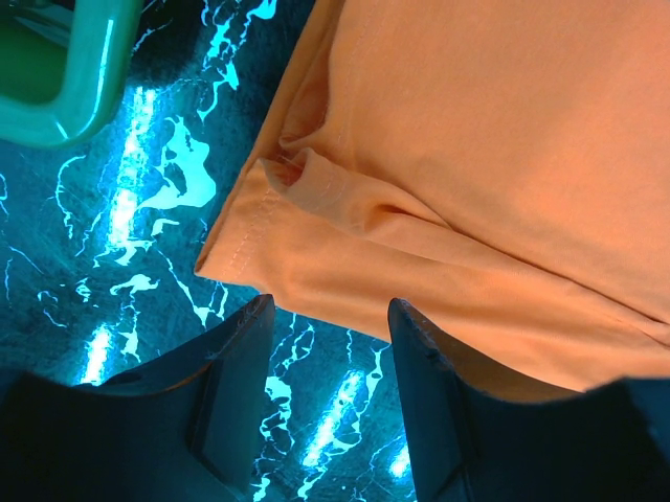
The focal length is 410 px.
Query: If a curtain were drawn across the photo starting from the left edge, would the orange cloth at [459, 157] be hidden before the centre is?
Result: no
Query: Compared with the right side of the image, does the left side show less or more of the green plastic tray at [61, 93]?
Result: more
